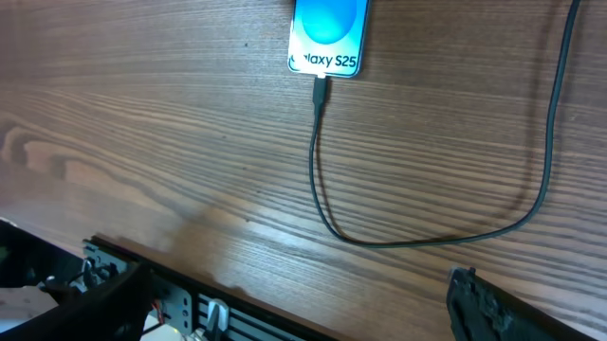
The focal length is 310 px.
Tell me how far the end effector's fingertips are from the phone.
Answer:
9.3 in
